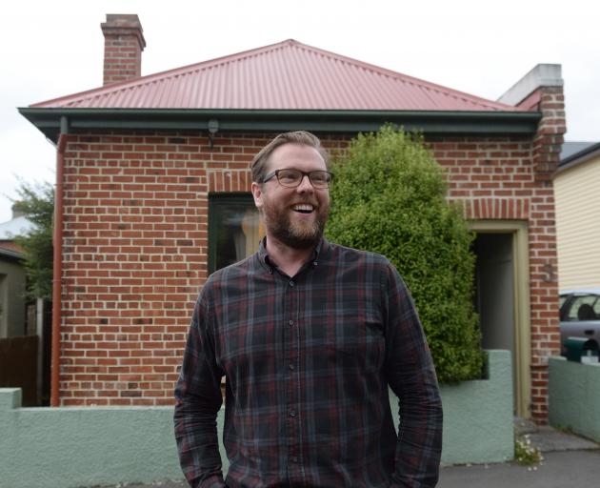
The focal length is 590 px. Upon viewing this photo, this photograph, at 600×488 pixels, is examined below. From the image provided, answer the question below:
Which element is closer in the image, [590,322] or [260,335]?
[260,335]

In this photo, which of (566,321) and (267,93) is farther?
(566,321)

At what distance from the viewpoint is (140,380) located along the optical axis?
5.92 metres

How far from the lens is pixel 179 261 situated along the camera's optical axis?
6.05 m

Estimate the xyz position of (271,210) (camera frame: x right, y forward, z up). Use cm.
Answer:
(-10, 208, 12)

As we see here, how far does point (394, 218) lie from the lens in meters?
4.84

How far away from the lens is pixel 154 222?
6066mm

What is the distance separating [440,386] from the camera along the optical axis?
5109 mm

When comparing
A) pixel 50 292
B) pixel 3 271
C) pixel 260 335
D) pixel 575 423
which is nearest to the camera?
pixel 260 335

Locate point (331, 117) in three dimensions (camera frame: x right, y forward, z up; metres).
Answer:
(0.33, 6.06, 1.31)

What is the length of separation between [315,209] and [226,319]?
1.66 ft

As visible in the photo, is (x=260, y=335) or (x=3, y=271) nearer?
(x=260, y=335)

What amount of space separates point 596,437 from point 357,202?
10.8ft

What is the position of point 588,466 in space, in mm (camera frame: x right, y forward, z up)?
(2487, 5059, -1919)

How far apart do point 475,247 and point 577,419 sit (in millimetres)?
2619

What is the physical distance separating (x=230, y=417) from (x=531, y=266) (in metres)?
5.01

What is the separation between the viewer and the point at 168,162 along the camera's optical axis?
6.14 metres

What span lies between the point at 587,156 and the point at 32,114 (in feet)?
48.6

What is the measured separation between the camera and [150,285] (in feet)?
19.7

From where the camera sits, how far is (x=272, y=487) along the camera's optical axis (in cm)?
187

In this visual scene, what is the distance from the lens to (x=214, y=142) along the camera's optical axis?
6.19 metres

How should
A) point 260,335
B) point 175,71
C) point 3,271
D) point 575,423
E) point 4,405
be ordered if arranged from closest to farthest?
1. point 260,335
2. point 4,405
3. point 575,423
4. point 175,71
5. point 3,271

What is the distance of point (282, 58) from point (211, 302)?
23.2 feet
